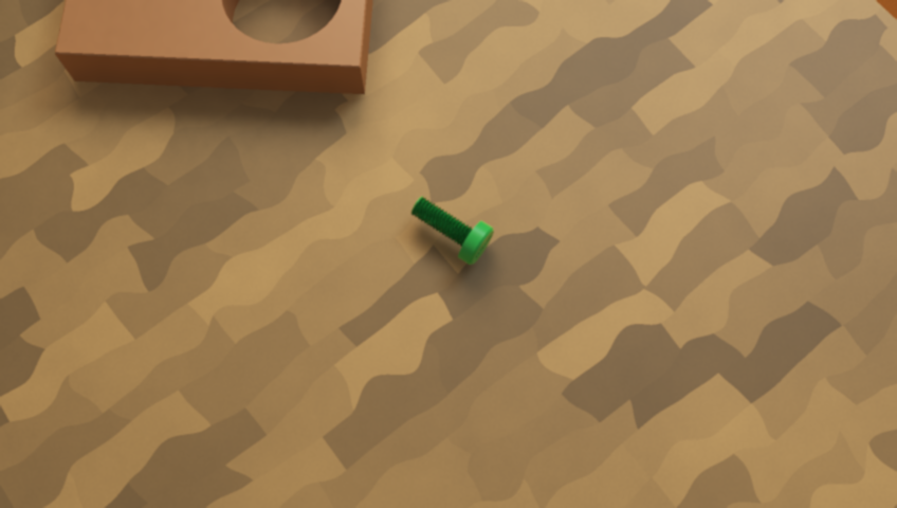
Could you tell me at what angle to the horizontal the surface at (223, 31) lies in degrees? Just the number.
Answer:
0
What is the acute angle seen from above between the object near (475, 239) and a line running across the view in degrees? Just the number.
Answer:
34
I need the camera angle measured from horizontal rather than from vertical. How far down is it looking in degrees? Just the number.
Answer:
71
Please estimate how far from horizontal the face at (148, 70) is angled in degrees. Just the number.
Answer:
90
